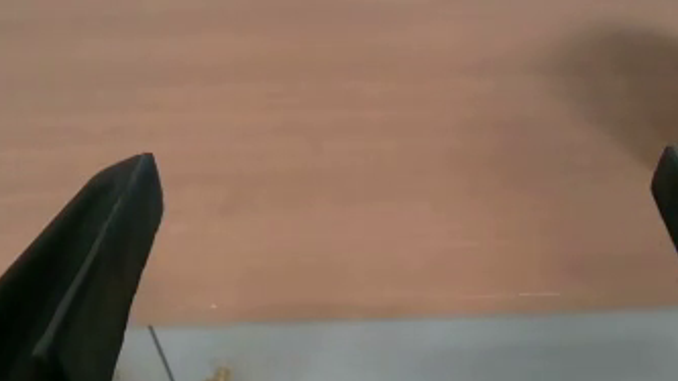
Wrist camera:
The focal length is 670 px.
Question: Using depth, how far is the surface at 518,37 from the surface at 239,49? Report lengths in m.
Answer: 0.262 m

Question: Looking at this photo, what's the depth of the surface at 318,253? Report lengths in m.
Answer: 0.427 m

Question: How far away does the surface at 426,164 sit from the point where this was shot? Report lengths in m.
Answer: 0.489 m

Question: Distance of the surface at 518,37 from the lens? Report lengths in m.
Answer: 0.617 m

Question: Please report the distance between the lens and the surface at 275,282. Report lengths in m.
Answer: 0.411 m

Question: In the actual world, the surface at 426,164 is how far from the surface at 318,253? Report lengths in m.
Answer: 0.117 m

